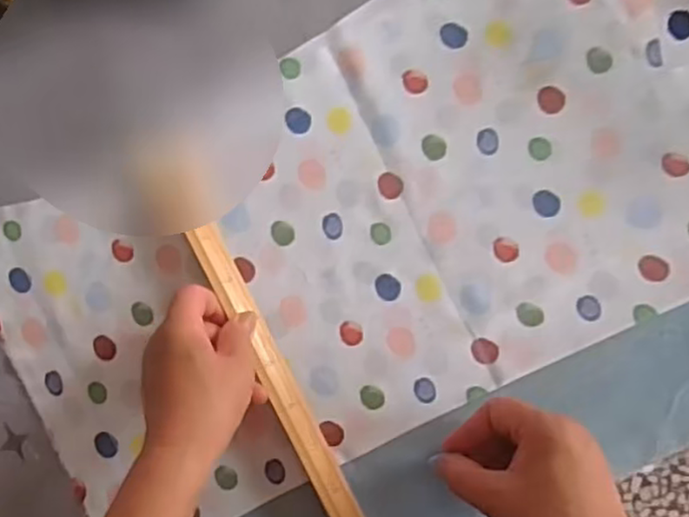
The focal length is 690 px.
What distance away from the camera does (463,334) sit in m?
0.51

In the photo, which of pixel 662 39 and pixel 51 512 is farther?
pixel 662 39

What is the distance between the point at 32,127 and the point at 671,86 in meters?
0.45

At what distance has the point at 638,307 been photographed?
0.51 metres

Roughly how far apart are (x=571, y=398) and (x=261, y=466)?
22.1cm

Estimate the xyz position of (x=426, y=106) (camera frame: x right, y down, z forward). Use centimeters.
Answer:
(5.2, -10.2, 53.1)

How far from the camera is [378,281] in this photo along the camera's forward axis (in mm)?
510

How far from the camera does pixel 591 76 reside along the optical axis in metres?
0.54

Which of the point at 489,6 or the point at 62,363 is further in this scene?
the point at 489,6

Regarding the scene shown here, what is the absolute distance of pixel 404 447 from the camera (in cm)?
49.3

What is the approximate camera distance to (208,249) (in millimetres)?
493

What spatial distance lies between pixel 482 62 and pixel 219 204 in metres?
0.21

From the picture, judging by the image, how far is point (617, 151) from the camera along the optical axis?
1.740 ft

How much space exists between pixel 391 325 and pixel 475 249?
78mm

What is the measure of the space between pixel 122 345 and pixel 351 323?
17.2 centimetres

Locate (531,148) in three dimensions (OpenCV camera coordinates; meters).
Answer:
(0.123, -0.070, 0.530)

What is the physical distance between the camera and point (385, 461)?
1.610 feet

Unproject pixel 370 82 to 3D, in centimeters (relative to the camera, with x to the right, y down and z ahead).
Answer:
(1.3, -12.0, 53.1)

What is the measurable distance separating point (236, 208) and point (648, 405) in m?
0.32

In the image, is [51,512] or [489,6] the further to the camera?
[489,6]

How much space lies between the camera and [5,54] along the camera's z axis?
516mm
